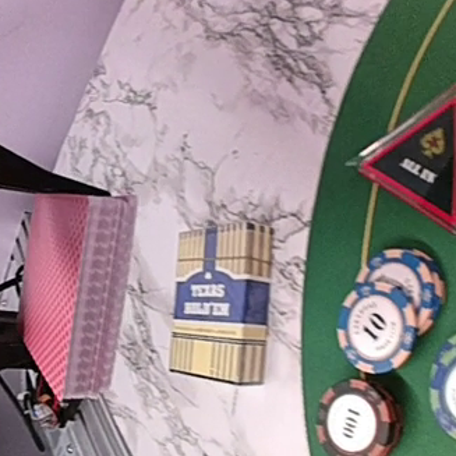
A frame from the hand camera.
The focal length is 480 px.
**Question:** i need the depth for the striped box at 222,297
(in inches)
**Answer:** The camera is 10.7 in from the striped box at 222,297.

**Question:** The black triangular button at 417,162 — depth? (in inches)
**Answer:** Roughly 7.7 in.

